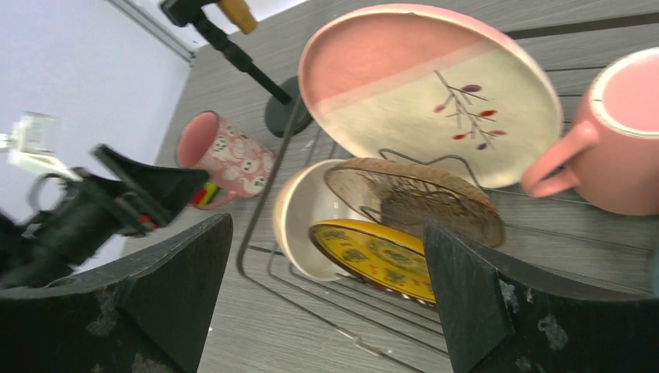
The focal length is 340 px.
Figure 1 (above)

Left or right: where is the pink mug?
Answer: left
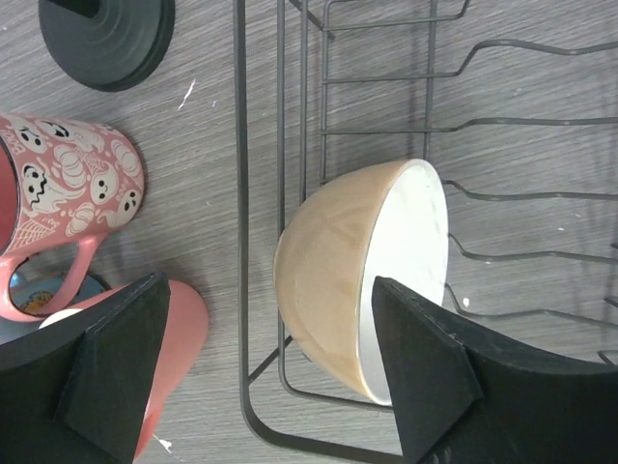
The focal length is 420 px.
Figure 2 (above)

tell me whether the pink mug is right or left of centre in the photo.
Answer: left
